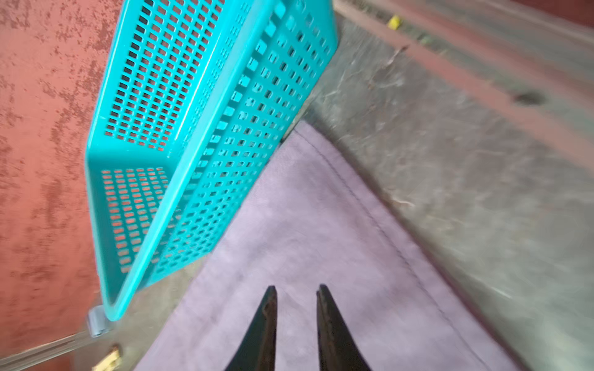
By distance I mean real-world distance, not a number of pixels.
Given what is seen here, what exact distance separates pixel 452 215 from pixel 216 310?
273mm

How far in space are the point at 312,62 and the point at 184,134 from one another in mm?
262

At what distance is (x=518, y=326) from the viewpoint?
113mm

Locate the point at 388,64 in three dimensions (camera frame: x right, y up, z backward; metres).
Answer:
(0.075, 0.086, -0.165)

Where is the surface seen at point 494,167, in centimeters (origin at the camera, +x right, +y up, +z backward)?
(12.0, 0.7, -12.4)

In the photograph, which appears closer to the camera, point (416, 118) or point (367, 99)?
point (416, 118)

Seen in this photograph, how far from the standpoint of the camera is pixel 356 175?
0.17 meters

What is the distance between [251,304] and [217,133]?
0.18 meters

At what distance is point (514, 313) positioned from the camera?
0.375 ft

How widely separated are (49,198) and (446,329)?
570 mm

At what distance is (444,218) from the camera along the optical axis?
136mm

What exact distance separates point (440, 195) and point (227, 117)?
15.0 cm

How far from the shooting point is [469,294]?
126 mm

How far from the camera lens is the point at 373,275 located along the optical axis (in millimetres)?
159

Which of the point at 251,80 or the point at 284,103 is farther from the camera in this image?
the point at 284,103

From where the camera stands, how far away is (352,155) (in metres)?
0.18

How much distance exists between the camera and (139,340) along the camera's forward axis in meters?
0.39

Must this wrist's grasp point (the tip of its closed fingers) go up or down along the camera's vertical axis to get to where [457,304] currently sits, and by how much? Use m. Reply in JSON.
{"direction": "down", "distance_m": 0.021}

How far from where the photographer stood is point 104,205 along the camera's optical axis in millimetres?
267

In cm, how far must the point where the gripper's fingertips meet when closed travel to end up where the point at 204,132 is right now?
9.5

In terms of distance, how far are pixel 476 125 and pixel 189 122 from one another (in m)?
0.35

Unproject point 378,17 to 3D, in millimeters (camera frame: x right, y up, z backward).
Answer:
(81, 146, -199)

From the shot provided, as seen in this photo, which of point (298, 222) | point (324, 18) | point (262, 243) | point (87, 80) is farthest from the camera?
point (87, 80)

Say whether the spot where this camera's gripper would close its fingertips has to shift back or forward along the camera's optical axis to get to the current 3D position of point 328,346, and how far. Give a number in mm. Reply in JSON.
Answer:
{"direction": "back", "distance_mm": 31}

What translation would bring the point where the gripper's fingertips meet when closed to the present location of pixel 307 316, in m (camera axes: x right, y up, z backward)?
(0.014, -0.064, -0.094)

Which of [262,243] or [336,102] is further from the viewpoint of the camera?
[262,243]

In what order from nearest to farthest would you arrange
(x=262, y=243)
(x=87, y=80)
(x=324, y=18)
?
(x=324, y=18), (x=262, y=243), (x=87, y=80)
